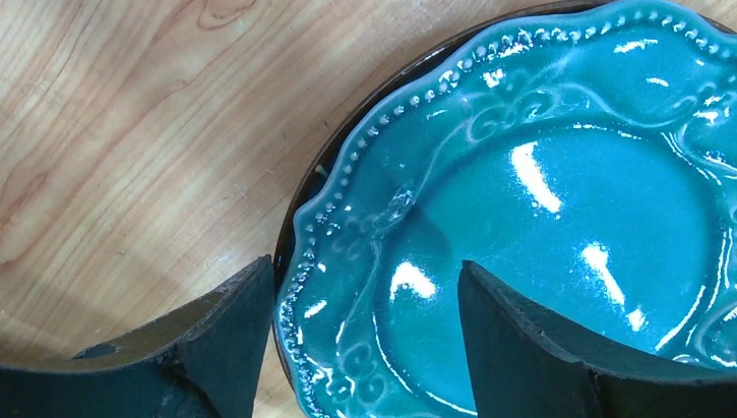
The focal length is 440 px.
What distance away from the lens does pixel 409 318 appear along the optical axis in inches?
6.66

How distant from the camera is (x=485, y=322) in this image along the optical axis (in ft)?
0.372

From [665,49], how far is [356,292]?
0.124m

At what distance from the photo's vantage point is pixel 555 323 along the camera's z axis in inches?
3.57

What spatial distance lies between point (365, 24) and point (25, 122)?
4.84 inches

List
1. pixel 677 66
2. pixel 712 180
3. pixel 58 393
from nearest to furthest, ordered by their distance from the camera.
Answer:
pixel 58 393, pixel 677 66, pixel 712 180

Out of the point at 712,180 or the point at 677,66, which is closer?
the point at 677,66

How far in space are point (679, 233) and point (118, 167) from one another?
0.705 feet

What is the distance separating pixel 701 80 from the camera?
13.8 cm

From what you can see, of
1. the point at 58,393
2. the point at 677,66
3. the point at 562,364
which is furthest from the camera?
the point at 677,66

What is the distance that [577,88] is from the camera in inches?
5.42

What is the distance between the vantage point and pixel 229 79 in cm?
15.4

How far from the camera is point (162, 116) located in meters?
0.156

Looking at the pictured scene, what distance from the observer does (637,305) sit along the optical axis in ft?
0.587

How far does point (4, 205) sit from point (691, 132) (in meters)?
0.249

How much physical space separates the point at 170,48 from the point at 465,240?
12.3 cm

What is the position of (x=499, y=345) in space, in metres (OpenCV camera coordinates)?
(0.031, 0.032, 0.102)

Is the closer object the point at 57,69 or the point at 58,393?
the point at 58,393

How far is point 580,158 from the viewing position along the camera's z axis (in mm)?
155

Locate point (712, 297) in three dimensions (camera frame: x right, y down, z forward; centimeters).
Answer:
(14.1, 3.6, 17.7)

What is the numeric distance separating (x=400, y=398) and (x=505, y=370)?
0.090 meters

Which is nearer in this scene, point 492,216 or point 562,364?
point 562,364

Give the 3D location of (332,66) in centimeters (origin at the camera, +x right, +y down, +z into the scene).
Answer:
(-1.3, -5.0, 15.5)
